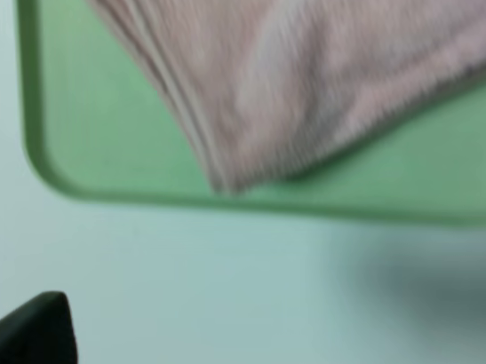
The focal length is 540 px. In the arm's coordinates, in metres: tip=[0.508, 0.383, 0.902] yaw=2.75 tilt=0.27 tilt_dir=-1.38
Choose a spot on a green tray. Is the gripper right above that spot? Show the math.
Green tray: pixel (467, 161)
Spot straight below the gripper: (328, 192)
Error right in the picture ≈ 0.071 m
Error up in the picture ≈ 0.017 m
Picture right, in the arm's axes = (cos(yaw), sin(yaw)) = (cos(2.75), sin(2.75)) = (-0.924, 0.382)
Picture up, in the arm's axes = (-sin(yaw), cos(yaw)) = (-0.382, -0.924)
Move = error right · picture right + error up · picture up = 0.071 · (-0.924, 0.382) + 0.017 · (-0.382, -0.924) = (-0.072, 0.011) m
Target = tip + move = (0.508, 0.383) + (-0.072, 0.011) = (0.436, 0.394) m
Length of the move = √((-0.072)² + 0.011²) = 0.073 m
Lined up (within 0.02 m)? 0.073 ≥ 0.02, so no
